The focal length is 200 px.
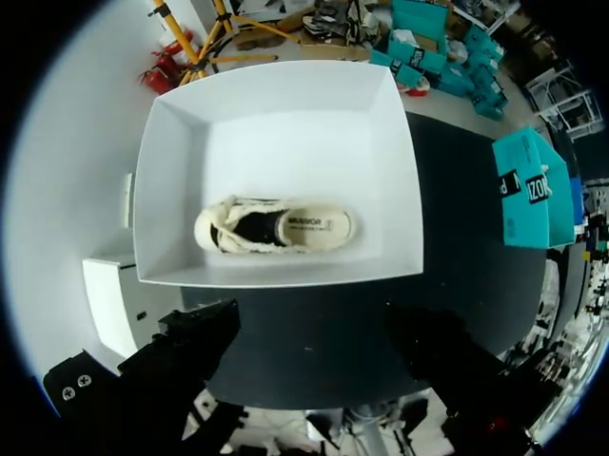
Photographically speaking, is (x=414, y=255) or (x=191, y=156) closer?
(x=414, y=255)

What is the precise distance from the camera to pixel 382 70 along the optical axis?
0.21m

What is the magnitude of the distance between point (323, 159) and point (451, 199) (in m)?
0.28

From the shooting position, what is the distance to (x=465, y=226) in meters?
0.35

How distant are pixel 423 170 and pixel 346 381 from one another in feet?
1.56

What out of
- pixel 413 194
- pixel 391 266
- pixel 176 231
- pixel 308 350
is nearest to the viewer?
pixel 413 194

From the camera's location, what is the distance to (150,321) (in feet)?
2.04

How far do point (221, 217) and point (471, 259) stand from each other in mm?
507

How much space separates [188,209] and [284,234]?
203 millimetres

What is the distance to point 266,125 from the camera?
13.32 inches

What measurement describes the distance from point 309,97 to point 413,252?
0.30 m

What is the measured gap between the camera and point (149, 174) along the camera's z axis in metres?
0.22

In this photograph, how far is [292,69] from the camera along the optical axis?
0.703 feet

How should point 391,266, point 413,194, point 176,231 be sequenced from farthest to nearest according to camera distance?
point 176,231 > point 391,266 > point 413,194

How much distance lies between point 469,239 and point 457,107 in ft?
5.02

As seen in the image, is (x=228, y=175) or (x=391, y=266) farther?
(x=228, y=175)

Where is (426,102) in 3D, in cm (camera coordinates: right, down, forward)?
(86.5, -98.0, 107.1)

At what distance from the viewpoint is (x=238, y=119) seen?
338mm

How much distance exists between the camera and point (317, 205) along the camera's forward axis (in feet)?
1.02

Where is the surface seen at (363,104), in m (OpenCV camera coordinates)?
(0.101, -0.244, 0.315)

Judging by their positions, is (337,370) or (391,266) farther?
(337,370)

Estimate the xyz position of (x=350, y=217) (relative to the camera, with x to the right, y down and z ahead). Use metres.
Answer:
(0.063, -0.026, 0.310)

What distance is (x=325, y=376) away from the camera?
348mm
